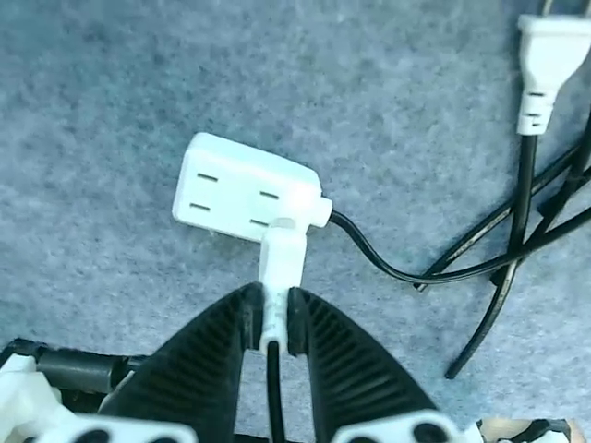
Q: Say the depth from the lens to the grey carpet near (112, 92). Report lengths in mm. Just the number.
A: 145
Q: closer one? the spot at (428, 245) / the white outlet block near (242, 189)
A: white outlet block near (242, 189)
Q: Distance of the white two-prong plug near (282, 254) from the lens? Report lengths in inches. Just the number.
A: 5.2
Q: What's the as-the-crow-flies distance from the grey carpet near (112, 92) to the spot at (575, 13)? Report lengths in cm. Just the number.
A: 15.6
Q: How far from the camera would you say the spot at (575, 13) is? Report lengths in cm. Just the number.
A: 13.3
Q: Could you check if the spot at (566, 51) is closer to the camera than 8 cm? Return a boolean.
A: false
